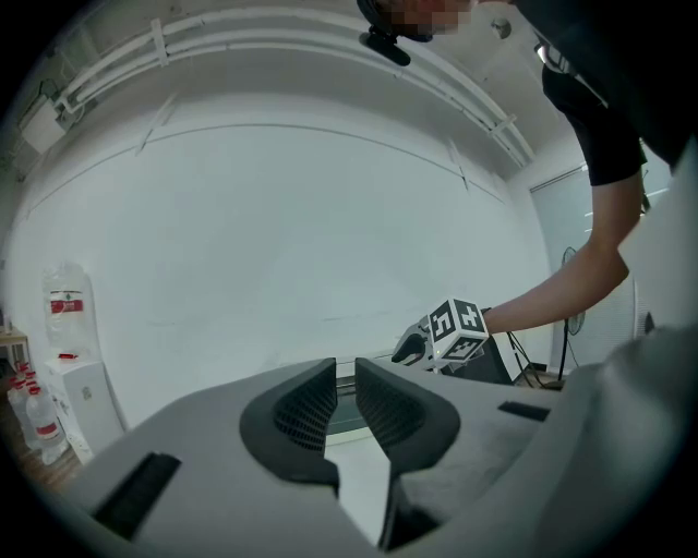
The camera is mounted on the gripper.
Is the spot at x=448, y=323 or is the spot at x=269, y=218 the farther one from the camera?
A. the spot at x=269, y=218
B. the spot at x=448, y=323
A
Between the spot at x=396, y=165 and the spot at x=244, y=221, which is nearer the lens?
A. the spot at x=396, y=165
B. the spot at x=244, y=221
B
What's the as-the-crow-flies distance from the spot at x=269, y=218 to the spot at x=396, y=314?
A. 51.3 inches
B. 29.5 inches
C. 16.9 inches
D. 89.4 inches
B
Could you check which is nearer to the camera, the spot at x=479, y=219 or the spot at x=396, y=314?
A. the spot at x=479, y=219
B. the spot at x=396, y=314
B
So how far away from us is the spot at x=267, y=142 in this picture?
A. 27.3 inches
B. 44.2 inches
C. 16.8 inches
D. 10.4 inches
A
